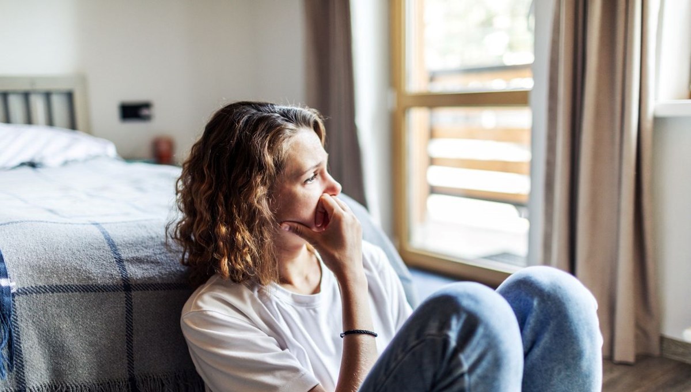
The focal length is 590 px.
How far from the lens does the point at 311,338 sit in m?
1.02

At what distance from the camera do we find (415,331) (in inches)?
29.6

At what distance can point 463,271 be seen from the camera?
9.56 feet

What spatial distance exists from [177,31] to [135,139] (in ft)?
2.18

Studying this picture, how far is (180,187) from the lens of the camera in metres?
1.13

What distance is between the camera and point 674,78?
1.91 metres

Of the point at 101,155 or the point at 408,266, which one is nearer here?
the point at 101,155

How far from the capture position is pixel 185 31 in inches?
135

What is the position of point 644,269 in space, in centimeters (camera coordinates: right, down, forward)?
(98, 24, 192)

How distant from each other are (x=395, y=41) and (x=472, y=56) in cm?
46

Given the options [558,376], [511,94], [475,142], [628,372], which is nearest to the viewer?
[558,376]

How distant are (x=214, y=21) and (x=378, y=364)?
313 cm

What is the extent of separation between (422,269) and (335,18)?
1.40 meters

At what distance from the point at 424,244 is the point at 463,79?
953mm

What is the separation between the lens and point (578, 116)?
2029mm

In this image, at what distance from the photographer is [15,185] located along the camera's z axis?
179cm

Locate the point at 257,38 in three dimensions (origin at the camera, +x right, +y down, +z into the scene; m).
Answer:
(-0.54, -0.96, 3.62)

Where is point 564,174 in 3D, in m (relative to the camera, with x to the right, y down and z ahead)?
(0.76, -0.07, 2.04)

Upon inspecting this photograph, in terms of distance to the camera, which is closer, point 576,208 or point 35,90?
point 576,208

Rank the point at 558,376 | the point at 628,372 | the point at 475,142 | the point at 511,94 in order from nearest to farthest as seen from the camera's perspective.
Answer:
the point at 558,376 < the point at 628,372 < the point at 511,94 < the point at 475,142

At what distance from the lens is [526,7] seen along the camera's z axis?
259 centimetres

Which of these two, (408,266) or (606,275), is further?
(408,266)

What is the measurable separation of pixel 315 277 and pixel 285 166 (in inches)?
9.3
